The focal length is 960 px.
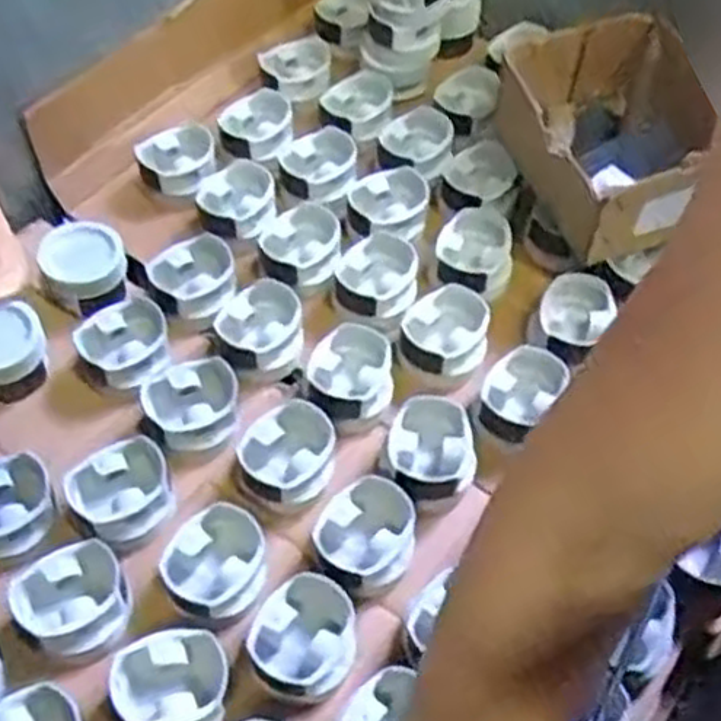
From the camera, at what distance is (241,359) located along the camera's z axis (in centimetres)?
78.0

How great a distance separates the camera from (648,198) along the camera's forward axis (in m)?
0.787

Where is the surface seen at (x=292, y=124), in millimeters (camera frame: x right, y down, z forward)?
(-69, -239, 968)

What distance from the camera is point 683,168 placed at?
77.7cm

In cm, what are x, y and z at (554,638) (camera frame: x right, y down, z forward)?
(7.7, 11.1, 38.5)

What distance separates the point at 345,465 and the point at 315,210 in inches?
10.34

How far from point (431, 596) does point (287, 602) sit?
10.0cm

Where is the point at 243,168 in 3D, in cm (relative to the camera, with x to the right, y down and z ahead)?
(-11.2, -18.5, 91.9)

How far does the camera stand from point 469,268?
859 millimetres

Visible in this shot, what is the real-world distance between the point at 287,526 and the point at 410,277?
244 millimetres

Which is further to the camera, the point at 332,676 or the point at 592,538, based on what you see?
the point at 332,676

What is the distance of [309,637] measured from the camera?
673 mm

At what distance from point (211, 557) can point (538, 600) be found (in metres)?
0.367

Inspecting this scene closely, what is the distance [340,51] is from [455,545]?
56.2 cm

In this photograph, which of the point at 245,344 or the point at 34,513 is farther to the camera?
the point at 245,344

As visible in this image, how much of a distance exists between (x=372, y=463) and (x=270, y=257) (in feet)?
0.697

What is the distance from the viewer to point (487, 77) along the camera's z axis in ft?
3.265

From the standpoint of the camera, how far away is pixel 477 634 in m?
0.371

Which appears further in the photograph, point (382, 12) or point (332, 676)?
point (382, 12)

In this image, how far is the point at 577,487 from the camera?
343 mm

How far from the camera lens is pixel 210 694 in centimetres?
65.2

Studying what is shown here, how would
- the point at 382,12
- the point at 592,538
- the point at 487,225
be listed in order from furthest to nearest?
the point at 382,12
the point at 487,225
the point at 592,538

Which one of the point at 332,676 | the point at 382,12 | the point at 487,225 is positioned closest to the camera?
the point at 332,676
